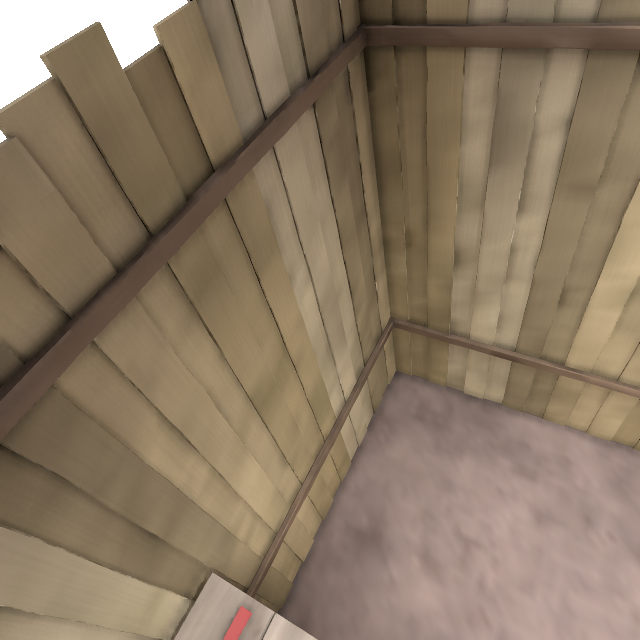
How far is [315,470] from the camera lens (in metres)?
1.574

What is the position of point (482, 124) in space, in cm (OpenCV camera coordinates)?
(40.0, -48.1, 113.9)

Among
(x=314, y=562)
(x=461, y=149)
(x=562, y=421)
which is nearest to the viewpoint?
(x=461, y=149)

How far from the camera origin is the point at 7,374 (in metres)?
0.572

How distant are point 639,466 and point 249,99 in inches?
75.68

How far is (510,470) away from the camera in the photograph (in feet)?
6.120

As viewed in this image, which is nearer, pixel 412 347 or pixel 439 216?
pixel 439 216

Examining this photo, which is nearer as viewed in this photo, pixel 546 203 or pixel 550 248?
pixel 546 203

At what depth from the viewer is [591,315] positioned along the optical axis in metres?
1.421

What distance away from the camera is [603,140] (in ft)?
3.382

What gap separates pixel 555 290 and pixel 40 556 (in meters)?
1.419

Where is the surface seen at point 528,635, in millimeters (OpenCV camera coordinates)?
(689, 1043, 1528)

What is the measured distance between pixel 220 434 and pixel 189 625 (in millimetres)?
443

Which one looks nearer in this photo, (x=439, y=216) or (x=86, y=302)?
(x=86, y=302)

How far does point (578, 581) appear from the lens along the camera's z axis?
5.235 feet

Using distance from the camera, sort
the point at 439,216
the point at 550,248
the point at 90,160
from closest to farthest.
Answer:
the point at 90,160, the point at 550,248, the point at 439,216

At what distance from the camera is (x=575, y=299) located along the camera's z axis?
1.412m

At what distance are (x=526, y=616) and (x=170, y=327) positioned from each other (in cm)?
156.8

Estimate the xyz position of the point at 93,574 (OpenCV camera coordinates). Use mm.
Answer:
(-390, 439, 797)

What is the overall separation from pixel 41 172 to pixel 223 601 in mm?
979

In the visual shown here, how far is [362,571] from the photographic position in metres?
1.735

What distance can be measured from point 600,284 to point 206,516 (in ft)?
4.024

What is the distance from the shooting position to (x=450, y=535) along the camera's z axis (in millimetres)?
1757
